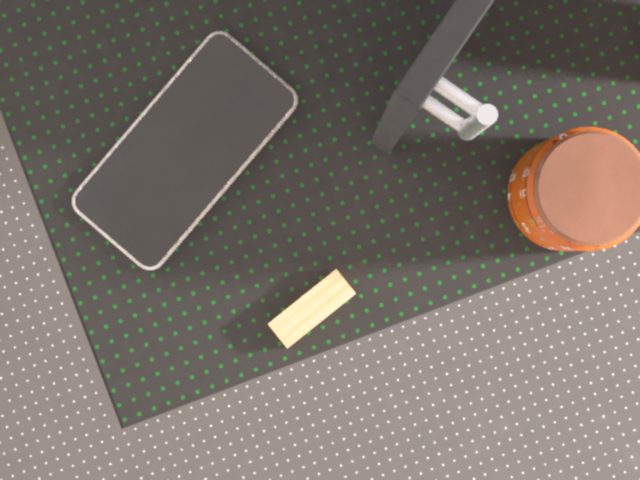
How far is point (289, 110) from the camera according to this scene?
1.371m

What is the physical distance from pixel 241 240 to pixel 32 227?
933 mm

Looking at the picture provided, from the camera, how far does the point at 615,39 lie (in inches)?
54.29

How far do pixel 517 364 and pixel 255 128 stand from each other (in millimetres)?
961

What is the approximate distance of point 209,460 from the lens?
227.4 centimetres

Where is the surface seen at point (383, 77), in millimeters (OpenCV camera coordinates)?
(41, -105, 1379)

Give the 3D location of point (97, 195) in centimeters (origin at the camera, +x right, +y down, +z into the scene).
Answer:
(-14.3, -2.9, 137.0)

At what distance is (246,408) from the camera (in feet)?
7.461

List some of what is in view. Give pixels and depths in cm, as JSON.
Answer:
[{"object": "block", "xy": [311, 308], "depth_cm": 135.9}, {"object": "phone", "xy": [184, 150], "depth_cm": 137.0}]

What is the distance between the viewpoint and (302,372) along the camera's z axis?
7.461ft

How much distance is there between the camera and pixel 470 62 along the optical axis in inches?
54.29

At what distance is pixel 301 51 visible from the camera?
4.524 ft

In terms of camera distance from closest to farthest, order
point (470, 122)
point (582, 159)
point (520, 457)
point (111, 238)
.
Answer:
point (470, 122)
point (582, 159)
point (111, 238)
point (520, 457)

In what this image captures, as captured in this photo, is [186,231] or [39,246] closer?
[186,231]

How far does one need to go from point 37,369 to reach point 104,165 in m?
0.937

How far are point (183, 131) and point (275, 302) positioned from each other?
0.125 metres

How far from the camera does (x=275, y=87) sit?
1371 millimetres

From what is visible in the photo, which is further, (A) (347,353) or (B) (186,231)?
(A) (347,353)
